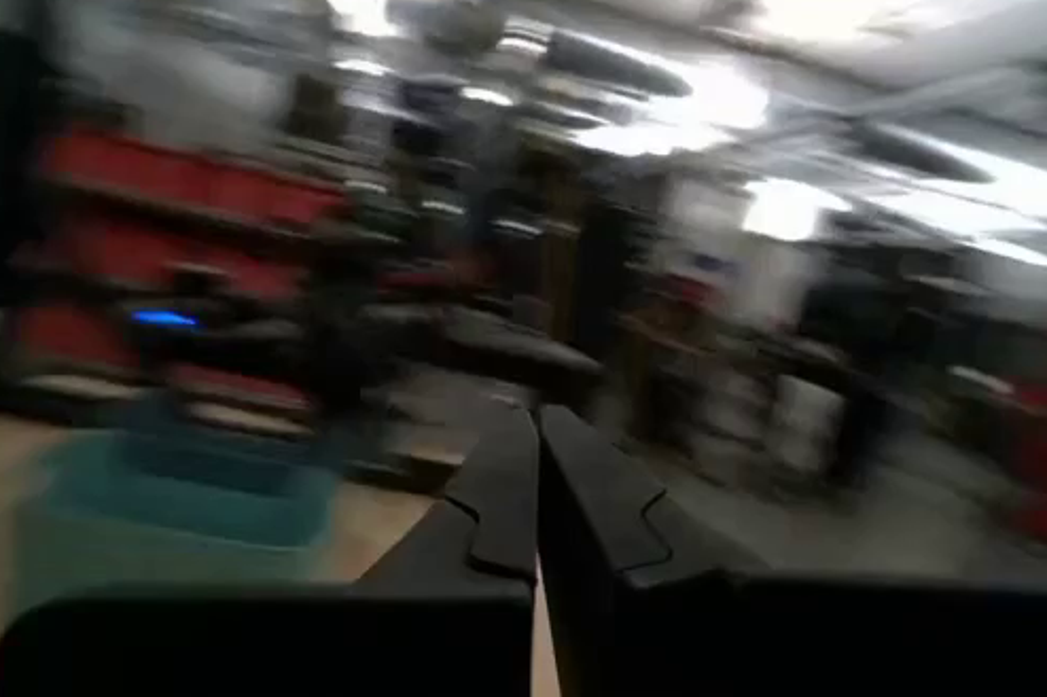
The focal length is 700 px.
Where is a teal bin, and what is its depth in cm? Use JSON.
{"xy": [187, 509], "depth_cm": 53.7}
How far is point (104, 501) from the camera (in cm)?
52.5
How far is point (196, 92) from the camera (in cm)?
393.4
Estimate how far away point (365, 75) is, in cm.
405.5
